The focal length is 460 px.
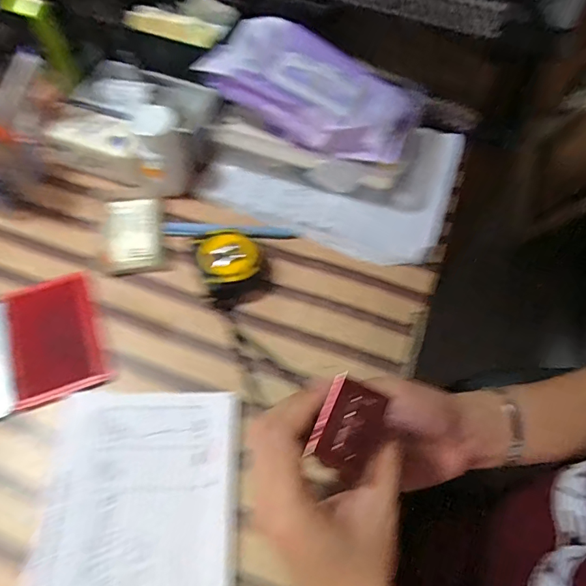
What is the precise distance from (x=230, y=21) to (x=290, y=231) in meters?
0.273

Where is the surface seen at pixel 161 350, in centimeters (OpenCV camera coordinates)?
(-12.2, 5.4, 43.0)

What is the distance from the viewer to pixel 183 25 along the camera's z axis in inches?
21.13

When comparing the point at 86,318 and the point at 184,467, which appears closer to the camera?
the point at 184,467

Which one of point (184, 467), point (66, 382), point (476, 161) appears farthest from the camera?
point (476, 161)

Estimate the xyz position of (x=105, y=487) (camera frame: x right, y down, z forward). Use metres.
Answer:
(-0.146, 0.153, 0.360)

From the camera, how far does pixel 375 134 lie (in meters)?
0.471

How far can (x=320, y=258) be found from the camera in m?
0.483

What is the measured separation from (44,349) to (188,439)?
165 millimetres

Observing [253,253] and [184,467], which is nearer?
[184,467]

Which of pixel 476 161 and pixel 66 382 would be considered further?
pixel 476 161

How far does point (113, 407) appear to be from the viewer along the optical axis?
1.276 feet

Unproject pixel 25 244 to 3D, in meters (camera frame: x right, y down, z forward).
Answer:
(-0.282, -0.051, 0.485)

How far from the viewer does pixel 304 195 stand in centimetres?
51.2

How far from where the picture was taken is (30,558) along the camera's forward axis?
341mm

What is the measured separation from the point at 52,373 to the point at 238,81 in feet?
1.101

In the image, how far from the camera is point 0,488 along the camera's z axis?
36.7 cm

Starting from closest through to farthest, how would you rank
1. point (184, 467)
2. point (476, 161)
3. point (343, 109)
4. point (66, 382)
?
point (184, 467) → point (66, 382) → point (343, 109) → point (476, 161)

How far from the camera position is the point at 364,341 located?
0.437 metres

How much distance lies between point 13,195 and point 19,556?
0.354 m

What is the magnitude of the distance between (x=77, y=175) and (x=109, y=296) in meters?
0.163

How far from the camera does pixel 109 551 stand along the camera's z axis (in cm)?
33.9

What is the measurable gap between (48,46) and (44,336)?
0.302 metres
